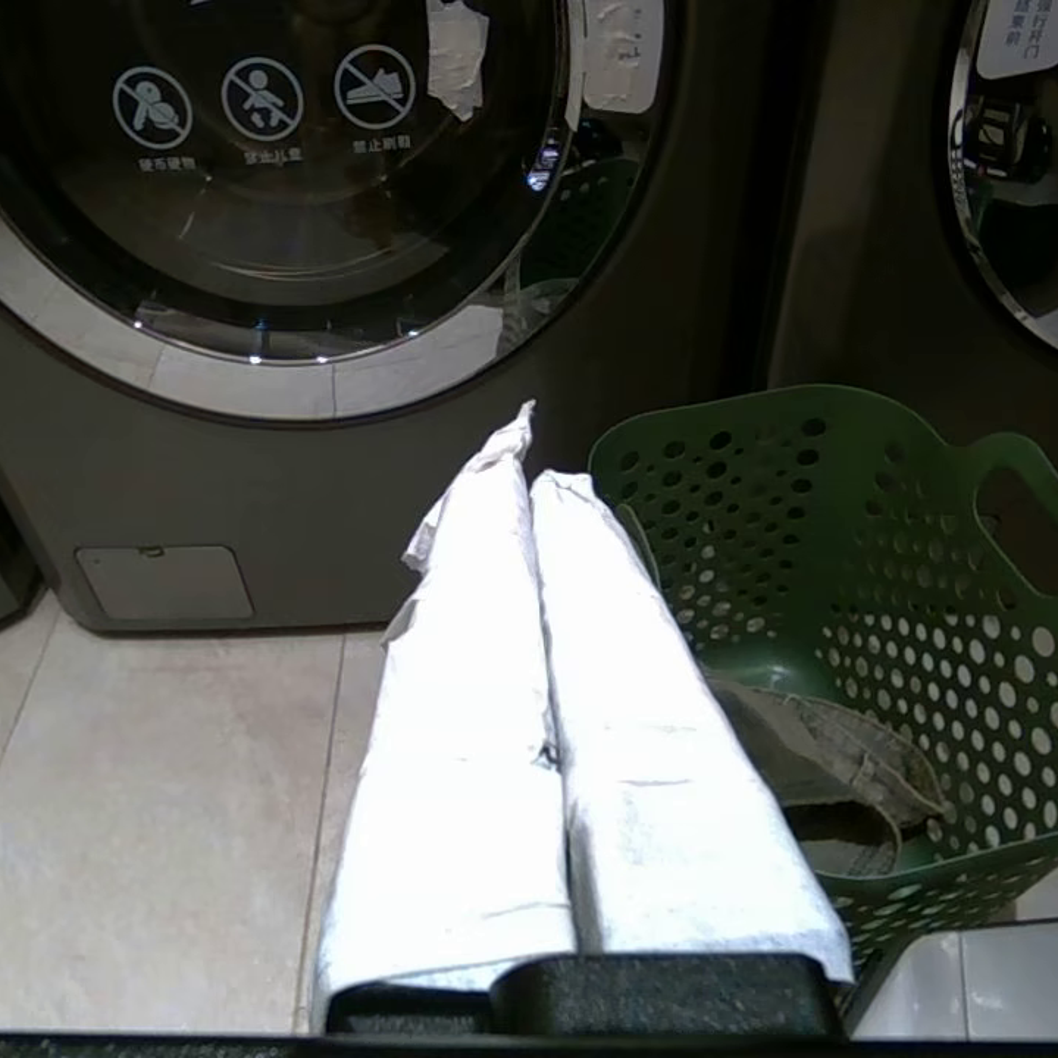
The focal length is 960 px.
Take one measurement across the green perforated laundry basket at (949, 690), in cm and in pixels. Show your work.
Real span: about 39.0 cm
Edge pixels: (784, 390), (1048, 871)
Apparent span = sqrt((1048 - 784)^2 + (871 - 390)^2) = 549 px
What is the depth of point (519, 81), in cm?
63.7
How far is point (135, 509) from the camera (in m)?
0.884
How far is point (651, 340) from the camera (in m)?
0.774
